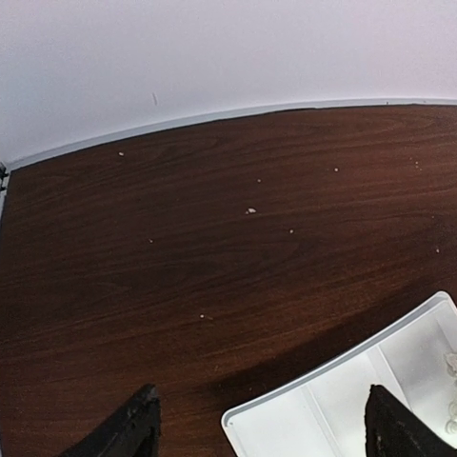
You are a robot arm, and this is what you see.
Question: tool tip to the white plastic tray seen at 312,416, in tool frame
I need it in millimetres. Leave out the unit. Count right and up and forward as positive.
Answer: (+48, -188, +119)

